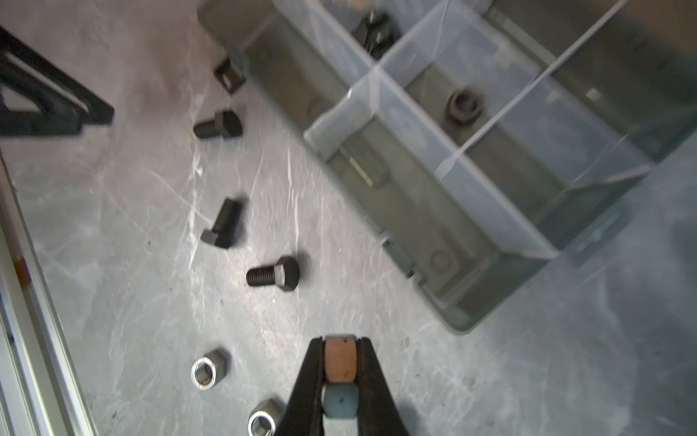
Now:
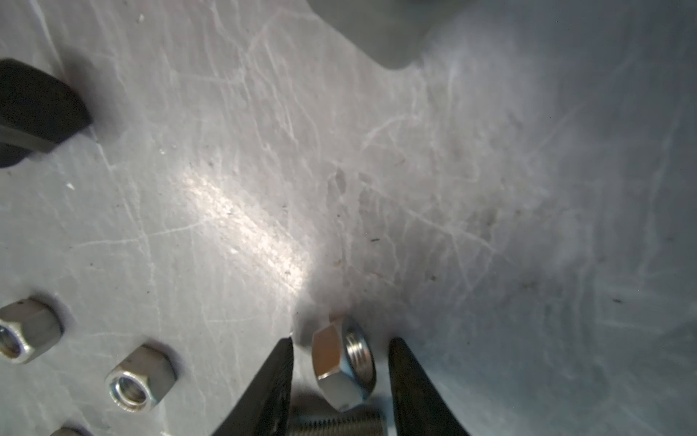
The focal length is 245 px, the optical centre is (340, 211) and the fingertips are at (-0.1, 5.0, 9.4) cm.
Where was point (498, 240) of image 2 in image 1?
[475, 393]
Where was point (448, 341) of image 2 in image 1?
out of view
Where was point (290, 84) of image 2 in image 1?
[395, 294]
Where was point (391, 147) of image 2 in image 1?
[432, 334]
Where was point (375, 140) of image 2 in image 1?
[425, 329]
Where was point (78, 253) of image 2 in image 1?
[259, 334]
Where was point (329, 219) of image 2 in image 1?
[397, 358]
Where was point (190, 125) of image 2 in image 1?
[345, 295]
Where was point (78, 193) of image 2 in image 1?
[275, 305]
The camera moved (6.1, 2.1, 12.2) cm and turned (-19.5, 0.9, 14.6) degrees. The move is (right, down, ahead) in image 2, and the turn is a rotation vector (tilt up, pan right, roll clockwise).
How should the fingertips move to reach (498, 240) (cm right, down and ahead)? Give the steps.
Same point in image 1: (475, 393)
Lens distortion: small
With the camera's turn undone = (475, 393) rotated by (19.5, -0.9, -14.6) degrees = (477, 255)
Parallax in x = 477 - 498 = -21 px
Pixels from centre = 477 - 340 = 137 px
Depth = (focal length * move right - pixels from centre * move ahead) / parallax = (245 * 6.1 - 137 * 12.2) / (-21) = (1494.5 - 1671.4) / (-21) = -176.9 / (-21) = 8.4 cm
Right of the camera = (x - centre x) * depth / focal length = (498 - 340) * 8.4 / 245 = 5.4 cm
Down from the camera = (y - centre y) * depth / focal length = (240 - 211) * 8.4 / 245 = 1.0 cm
Offset = (right, down, depth) - fingertips = (5.4, 1.0, 8.4) - (-0.1, 5.0, 9.4) = (5.5, -4.0, -1.0) cm
If I closed now, would that point be between the fingertips? no
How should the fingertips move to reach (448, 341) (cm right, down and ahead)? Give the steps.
Same point in image 1: out of view, so can't triangulate
Estimated depth ~ 9.3 cm
Right of the camera ~ 4.1 cm
Down from the camera ~ 4.7 cm
Offset = (right, down, depth) - fingertips = (4.1, 4.7, 9.3) - (-0.1, 5.0, 9.4) = (4.2, -0.3, -0.1) cm
If I closed now, would that point be between the fingertips? maybe
